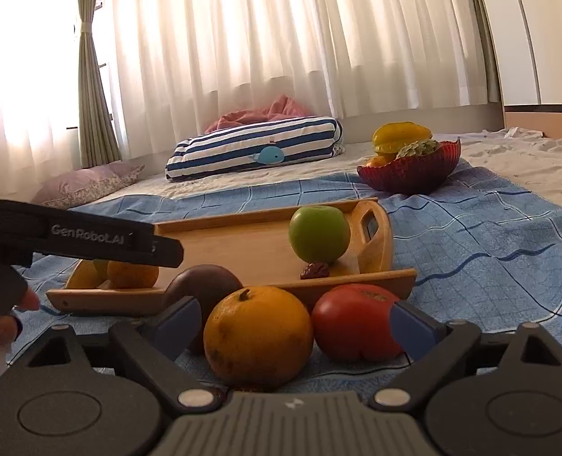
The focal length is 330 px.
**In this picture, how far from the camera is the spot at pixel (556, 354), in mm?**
About 57 mm from the camera.

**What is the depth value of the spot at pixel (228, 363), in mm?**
About 171 mm from the camera.

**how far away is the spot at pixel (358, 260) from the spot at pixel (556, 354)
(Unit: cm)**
Estimated: 26.8 cm.

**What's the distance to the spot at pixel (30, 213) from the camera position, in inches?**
About 4.6 in from the camera.

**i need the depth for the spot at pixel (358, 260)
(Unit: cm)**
That's 32.5 cm.

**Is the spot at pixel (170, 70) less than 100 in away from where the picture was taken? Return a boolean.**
true

